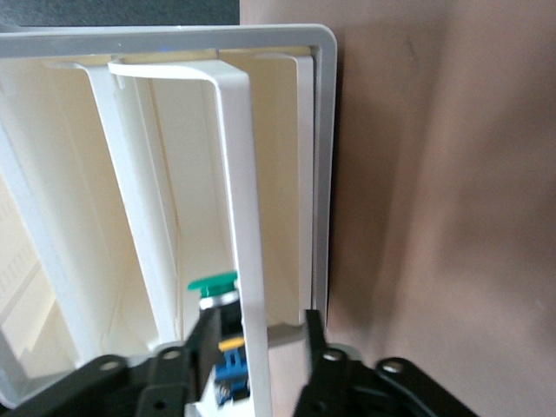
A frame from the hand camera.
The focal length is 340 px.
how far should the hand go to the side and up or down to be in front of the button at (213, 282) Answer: 3.4 cm left, 1.1 cm up
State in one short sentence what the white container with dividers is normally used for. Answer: It is used to store and sort small items in separate compartments.
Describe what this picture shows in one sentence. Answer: A black gripper is positioned around a green-topped push button with a blue part below it, in a white divided container with a grey rim, beside a plain brownish surface.
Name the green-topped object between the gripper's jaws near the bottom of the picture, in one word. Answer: Button
